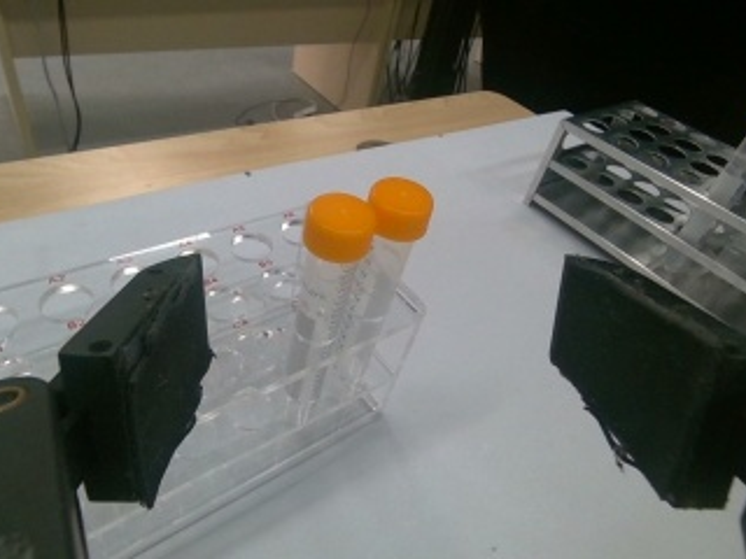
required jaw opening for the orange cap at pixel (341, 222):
20 millimeters
